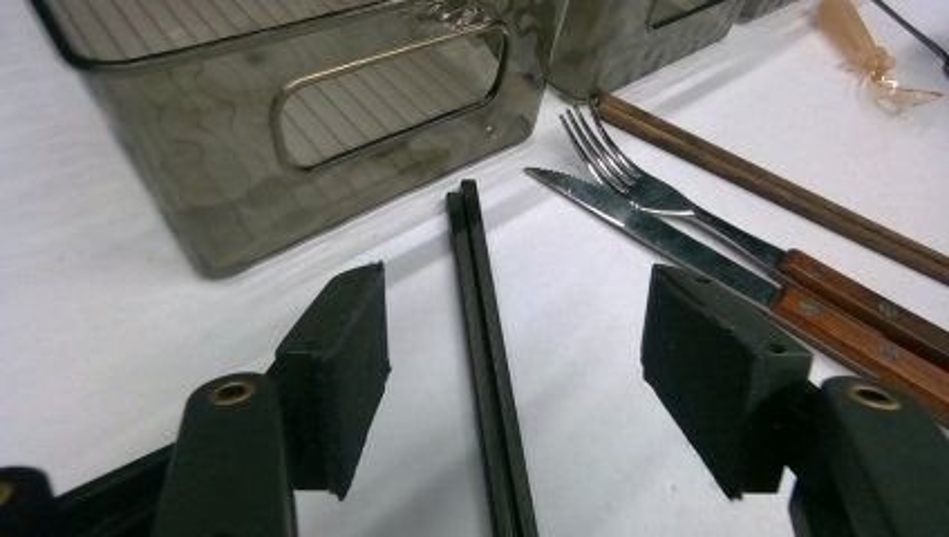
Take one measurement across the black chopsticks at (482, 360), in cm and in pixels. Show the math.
True span ≈ 1.1 cm
Opposite edges: (469, 363), (504, 357)
Span in the image = √((504 − 469)² + (363 − 357)²) = 36 px
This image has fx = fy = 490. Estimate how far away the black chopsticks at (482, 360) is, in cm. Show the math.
Distance from the camera = focal length × true span / span in the image = 490 × 1.1 / 36 = 15.0 cm
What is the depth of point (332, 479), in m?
0.071
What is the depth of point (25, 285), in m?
0.149
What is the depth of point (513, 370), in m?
0.153
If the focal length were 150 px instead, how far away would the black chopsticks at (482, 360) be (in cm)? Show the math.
Distance from the camera = focal length × true span / span in the image = 150 × 1.1 / 36 = 4.6 cm
